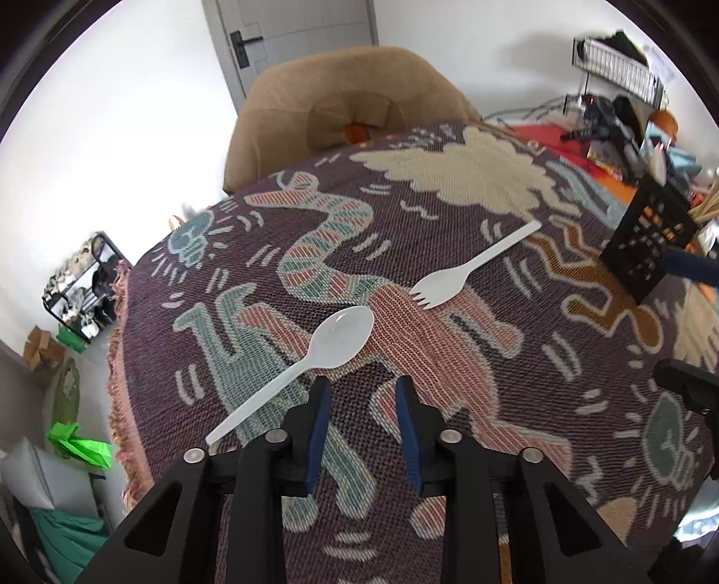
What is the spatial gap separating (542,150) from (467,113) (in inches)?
8.34

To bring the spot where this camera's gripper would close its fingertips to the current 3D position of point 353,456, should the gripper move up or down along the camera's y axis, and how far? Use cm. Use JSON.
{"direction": "down", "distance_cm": 5.6}

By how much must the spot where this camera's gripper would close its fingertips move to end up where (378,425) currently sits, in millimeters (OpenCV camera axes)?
(11, 38, 37)

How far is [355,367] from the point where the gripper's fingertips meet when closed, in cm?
6.0

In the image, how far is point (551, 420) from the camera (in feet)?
0.490

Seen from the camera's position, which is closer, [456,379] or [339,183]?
[456,379]

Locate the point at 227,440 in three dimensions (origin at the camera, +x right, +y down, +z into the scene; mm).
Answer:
(-98, 93, 169)

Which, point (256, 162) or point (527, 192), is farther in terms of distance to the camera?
point (256, 162)

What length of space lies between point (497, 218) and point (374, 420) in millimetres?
235

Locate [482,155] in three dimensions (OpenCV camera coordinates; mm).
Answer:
(179, -233, 335)

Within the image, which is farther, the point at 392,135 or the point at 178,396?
the point at 392,135

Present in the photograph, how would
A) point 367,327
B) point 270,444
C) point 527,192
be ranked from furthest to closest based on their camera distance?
point 527,192 → point 367,327 → point 270,444

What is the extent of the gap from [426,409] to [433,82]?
2.112ft

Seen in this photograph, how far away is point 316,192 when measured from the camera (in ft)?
1.027

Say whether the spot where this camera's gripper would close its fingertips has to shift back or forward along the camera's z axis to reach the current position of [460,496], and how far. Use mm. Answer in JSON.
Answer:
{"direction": "back", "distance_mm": 77}

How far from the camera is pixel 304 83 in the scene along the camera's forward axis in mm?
417

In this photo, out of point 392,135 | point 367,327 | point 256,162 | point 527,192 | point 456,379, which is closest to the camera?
point 456,379

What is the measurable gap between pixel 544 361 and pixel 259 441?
0.642 ft

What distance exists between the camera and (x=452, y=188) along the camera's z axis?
0.292 meters

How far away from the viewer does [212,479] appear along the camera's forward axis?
0.062 m

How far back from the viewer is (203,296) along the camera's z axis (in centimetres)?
24.7

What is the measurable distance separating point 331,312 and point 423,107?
526mm

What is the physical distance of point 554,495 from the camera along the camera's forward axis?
4.9 centimetres

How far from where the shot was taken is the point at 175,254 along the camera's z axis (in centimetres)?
29.4

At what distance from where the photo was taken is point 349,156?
0.362m

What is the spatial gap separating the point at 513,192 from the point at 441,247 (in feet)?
0.494

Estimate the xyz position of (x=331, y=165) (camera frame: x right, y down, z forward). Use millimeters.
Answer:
(-43, -206, 350)
